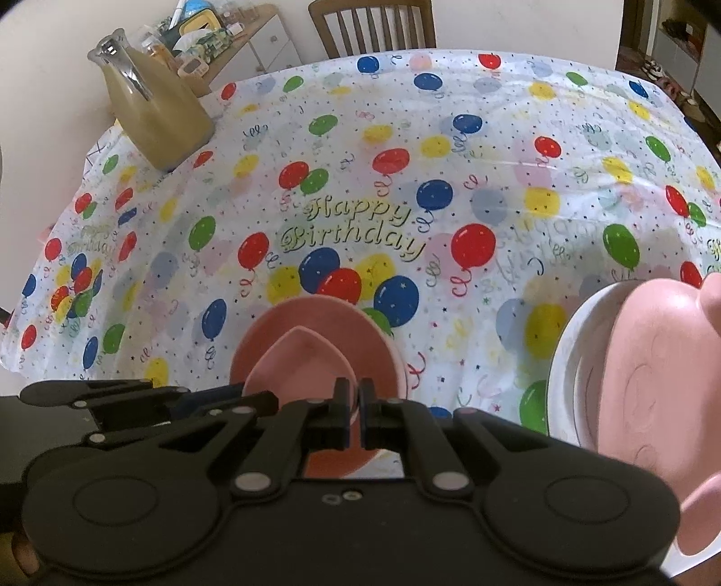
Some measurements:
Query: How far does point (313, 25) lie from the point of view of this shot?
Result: Approximately 91.9 centimetres.
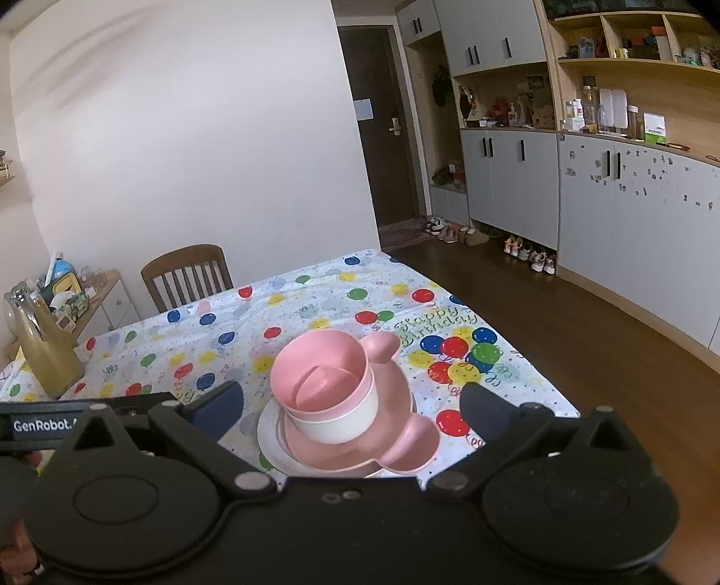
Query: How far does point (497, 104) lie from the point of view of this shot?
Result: Approximately 221.0 centimetres.
